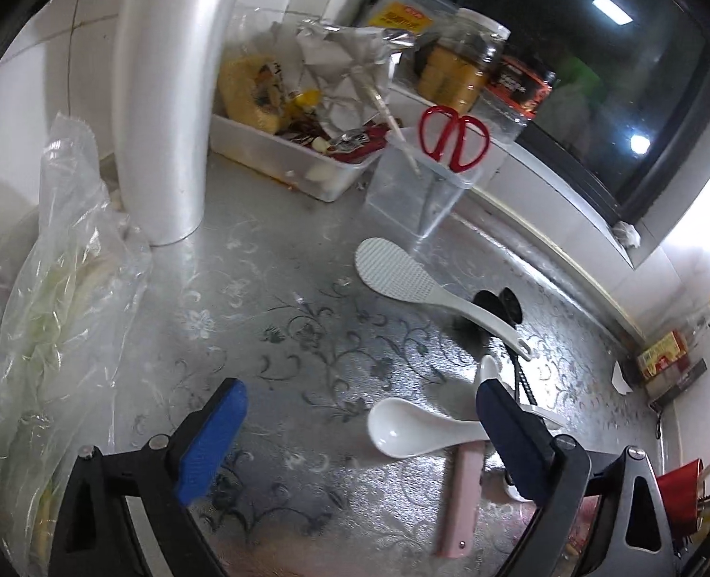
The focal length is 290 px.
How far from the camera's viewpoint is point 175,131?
147 millimetres

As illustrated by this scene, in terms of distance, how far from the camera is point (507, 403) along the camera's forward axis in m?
0.09

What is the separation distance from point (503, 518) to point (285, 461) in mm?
179

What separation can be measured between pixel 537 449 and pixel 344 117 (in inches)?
13.16

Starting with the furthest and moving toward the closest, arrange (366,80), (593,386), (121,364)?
(593,386) > (366,80) > (121,364)

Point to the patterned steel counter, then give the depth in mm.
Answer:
(284, 315), 209 mm

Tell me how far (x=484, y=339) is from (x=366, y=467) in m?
0.17

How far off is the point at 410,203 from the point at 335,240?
0.10 metres

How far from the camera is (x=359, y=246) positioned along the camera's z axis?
0.890 ft

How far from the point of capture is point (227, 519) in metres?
0.11

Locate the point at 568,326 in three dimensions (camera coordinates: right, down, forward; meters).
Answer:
(0.316, 0.052, 0.343)

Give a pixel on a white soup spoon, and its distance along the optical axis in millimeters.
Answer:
(411, 433), 169 millimeters

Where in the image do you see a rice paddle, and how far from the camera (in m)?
[408, 279], 0.272 m

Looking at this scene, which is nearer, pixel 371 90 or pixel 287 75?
pixel 371 90

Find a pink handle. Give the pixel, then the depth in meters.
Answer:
[460, 501], 0.150 meters

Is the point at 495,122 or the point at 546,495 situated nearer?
the point at 546,495

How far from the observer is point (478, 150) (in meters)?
0.32

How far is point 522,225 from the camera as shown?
0.36 m

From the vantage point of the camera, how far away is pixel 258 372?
0.578ft

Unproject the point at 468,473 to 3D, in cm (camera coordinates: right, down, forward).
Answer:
(8.1, 13.1, 16.5)

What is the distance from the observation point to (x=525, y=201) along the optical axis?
346mm
